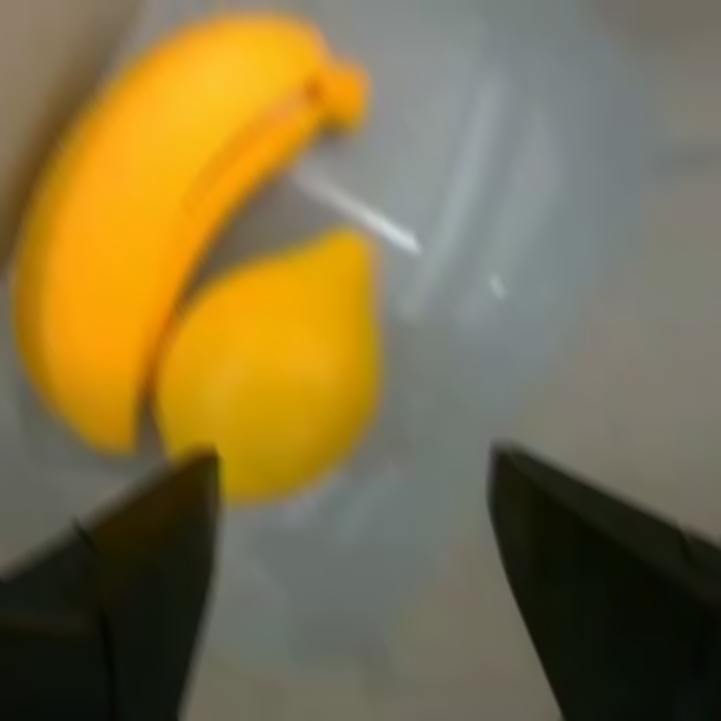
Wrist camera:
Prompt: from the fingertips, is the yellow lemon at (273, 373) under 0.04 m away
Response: yep

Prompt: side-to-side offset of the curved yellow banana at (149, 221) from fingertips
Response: Maybe 0.035 m left.

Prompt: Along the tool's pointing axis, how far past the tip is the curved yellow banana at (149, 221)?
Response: It's 0.019 m.

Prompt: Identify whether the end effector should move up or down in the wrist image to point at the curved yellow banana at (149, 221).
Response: It's up.

